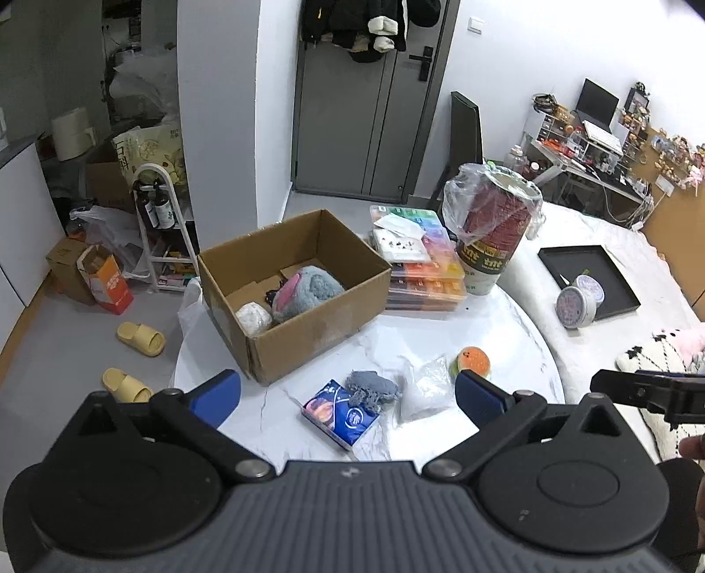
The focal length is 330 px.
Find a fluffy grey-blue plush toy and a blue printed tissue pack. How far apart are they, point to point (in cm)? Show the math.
Fluffy grey-blue plush toy: at (312, 285), depth: about 40.5 cm
Blue printed tissue pack: at (343, 422), depth: about 34.2 cm
Offset in the image plane: about 15.8 cm
Depth offset = 40.5 - 34.2 = 6.3 cm
Straight-line distance = sqrt(offset in the image plane^2 + depth offset^2) = sqrt(15.8^2 + 6.3^2) = 17.0 cm
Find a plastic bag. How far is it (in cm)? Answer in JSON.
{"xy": [485, 194], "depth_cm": 43.2}
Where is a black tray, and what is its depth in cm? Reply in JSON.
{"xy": [569, 261], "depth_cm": 110.3}
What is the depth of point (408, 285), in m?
0.479
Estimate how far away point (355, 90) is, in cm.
157.2
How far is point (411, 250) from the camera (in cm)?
49.9
